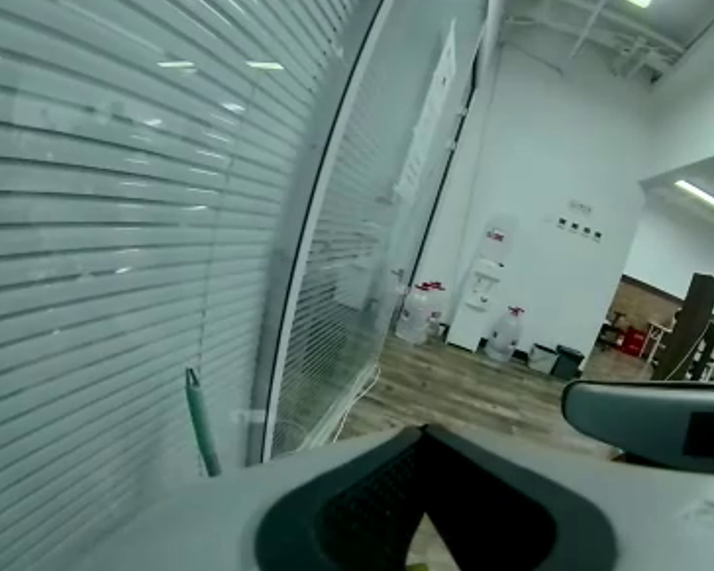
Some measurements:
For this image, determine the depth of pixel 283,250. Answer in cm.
52.3 cm.
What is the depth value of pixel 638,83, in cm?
187.6 cm.
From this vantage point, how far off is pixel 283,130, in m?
0.416 m.
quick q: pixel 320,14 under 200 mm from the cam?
Nope.
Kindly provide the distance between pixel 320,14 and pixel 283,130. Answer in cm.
18.6 cm.
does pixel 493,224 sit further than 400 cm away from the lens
Nope.
